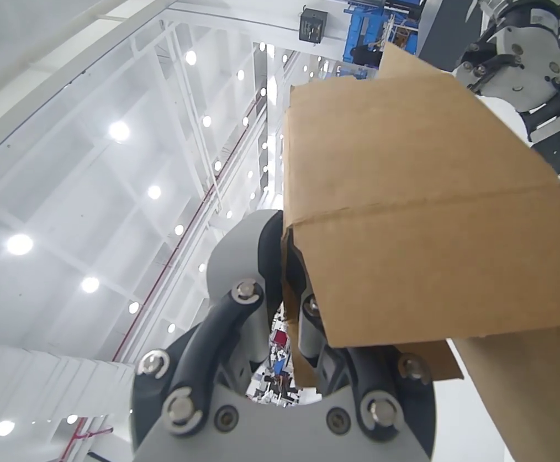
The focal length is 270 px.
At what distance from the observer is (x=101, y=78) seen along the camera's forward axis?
4.174 meters

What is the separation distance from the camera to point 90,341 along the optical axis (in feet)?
17.653

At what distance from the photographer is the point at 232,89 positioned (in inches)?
296.94

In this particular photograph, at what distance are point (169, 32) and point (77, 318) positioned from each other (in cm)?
580.5

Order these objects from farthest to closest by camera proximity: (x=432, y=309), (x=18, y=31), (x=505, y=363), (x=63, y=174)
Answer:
1. (x=63, y=174)
2. (x=18, y=31)
3. (x=505, y=363)
4. (x=432, y=309)

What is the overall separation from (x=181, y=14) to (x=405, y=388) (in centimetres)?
674.0

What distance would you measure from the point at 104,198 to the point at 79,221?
23.62 inches

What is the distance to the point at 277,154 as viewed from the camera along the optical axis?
27.820 ft

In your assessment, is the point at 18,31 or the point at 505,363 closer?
the point at 505,363

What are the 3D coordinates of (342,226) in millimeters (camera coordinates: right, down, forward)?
(19, -1, 79)

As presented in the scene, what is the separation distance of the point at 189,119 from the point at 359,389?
7.249m

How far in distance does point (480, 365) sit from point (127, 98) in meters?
6.073

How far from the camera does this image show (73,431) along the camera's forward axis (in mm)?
5460

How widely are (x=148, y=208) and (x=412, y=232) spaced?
6.699 m

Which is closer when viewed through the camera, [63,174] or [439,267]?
[439,267]

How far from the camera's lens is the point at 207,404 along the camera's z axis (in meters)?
0.062

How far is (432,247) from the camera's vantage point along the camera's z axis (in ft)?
0.235

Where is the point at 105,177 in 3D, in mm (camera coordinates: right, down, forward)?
(-3241, -992, 4848)

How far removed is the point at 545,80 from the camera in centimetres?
21.2

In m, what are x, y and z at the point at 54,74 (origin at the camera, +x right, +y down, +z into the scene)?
(-2.882, -1.993, 3.204)

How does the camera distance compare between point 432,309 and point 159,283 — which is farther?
point 159,283

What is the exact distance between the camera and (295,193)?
0.293ft

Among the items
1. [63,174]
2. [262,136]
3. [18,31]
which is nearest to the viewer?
[18,31]
